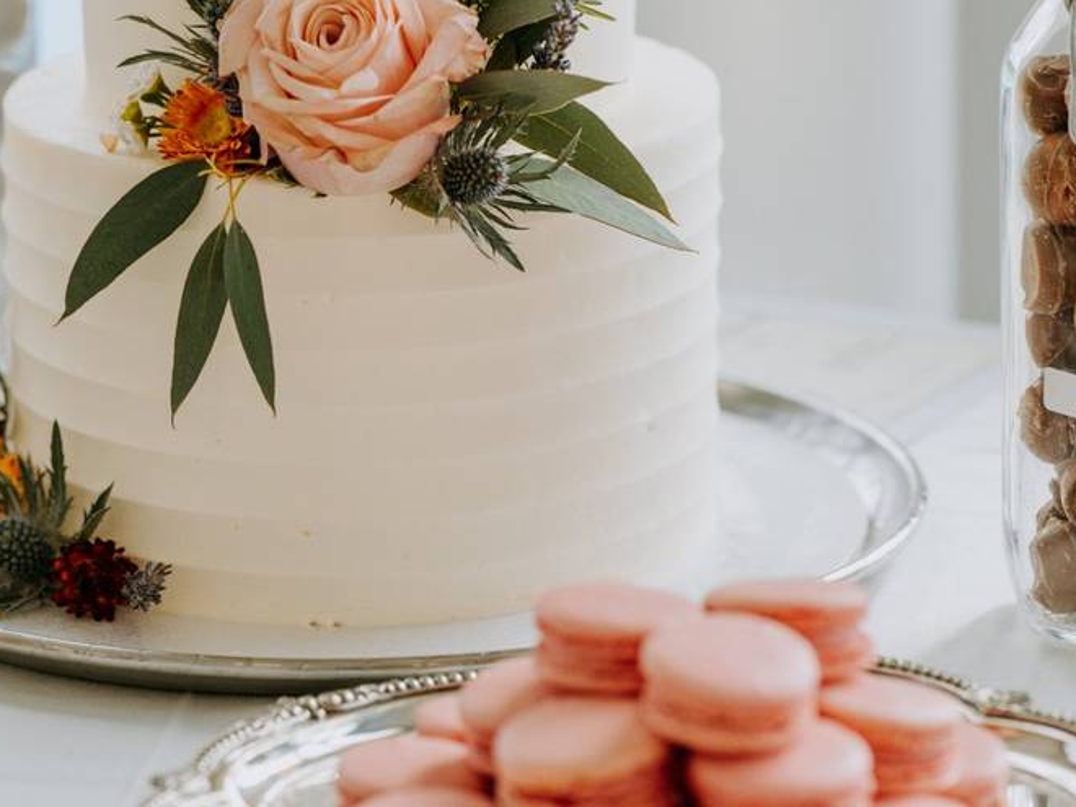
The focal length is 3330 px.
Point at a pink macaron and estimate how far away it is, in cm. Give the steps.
Position in the image: (729, 683)
Opposite edges: (646, 679), (819, 688)
Size in pixels = √((819 - 646)² + (688 - 679)²) = 173 px
Actual size ≈ 3.8 cm
Distance from the camera = focal length × actual size / size in pixels = 3330 × 3.8 / 173 = 73.1 cm
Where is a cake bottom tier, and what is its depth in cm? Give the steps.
Position in the image: (382, 383)
Opposite edges: (15, 369), (714, 398)
Size in pixels = √((714 - 15)² + (398 - 369)²) = 700 px
Actual size ≈ 20.2 cm
Distance from the camera = focal length × actual size / size in pixels = 3330 × 20.2 / 700 = 96.1 cm
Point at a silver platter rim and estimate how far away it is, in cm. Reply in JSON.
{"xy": [330, 674], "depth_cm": 91.9}
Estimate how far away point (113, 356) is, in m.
0.973
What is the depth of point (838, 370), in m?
1.261
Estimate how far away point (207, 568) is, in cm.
97.3
